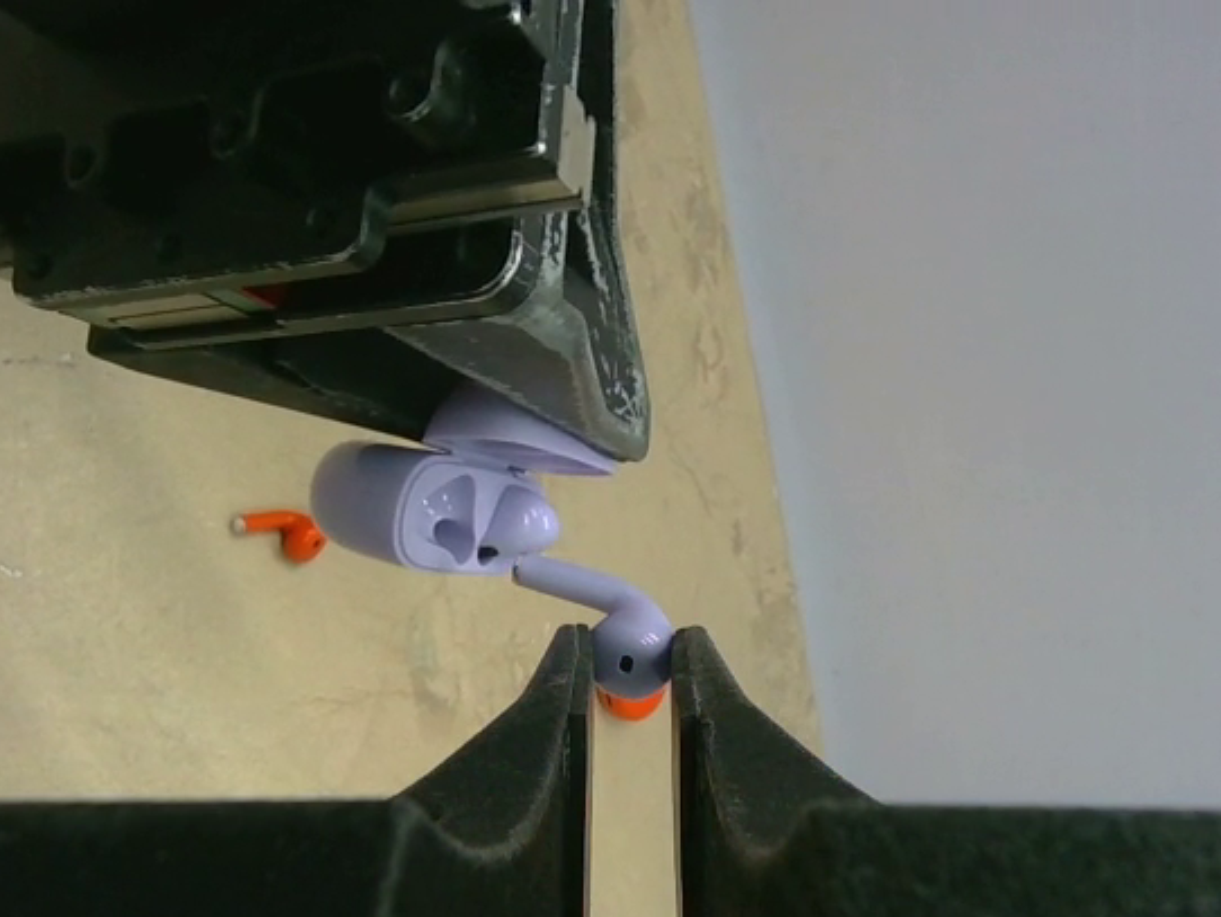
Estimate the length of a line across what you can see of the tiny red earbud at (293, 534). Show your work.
True size: about 2.6 cm
Edges: (253, 514), (321, 548)
Size in the image = sqrt((321 - 253)^2 + (548 - 514)^2) = 76 px
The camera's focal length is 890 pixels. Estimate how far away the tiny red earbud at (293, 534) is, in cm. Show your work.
Depth = focal length * true size / size in the image = 890 * 2.6 / 76 = 30.4 cm
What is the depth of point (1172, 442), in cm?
53.6
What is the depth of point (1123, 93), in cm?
47.0
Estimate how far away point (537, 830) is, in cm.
6.7
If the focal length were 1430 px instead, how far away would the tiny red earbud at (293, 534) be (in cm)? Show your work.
Depth = focal length * true size / size in the image = 1430 * 2.6 / 76 = 48.9 cm
